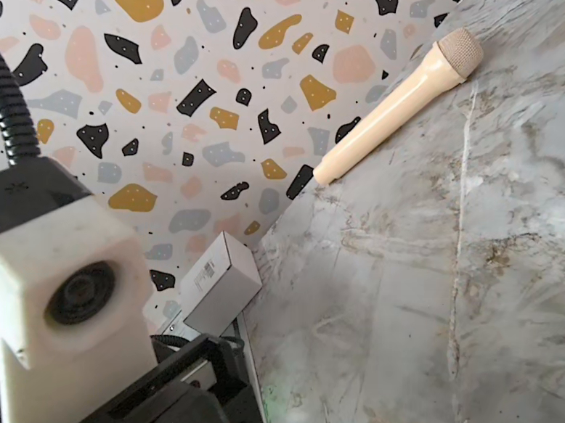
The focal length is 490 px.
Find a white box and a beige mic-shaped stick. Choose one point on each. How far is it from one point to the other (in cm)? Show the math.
White box: pixel (217, 289), depth ≈ 58.3 cm
Beige mic-shaped stick: pixel (454, 56), depth ≈ 49.2 cm
Gap across the image ≈ 34.9 cm
Depth gap = 58.3 − 49.2 = 9.1 cm
Total distance = √(gap across the image² + depth gap²) = √(34.9² + 9.1²) = 36.1 cm
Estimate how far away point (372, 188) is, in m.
0.539
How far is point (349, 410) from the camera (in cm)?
38.7
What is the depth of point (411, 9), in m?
0.688
